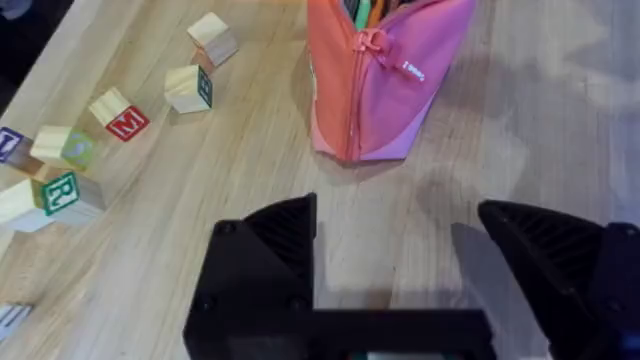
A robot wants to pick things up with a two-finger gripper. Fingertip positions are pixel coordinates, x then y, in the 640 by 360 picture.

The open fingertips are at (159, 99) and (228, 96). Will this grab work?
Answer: Yes

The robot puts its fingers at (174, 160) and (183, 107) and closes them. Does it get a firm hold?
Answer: No

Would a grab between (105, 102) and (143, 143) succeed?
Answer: Yes

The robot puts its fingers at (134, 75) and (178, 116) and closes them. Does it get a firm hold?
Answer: No

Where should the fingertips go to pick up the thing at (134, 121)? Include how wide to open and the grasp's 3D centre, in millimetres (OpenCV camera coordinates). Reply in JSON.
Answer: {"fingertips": [[105, 141], [142, 101]], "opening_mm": 49, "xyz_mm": [-178, -58, 336]}

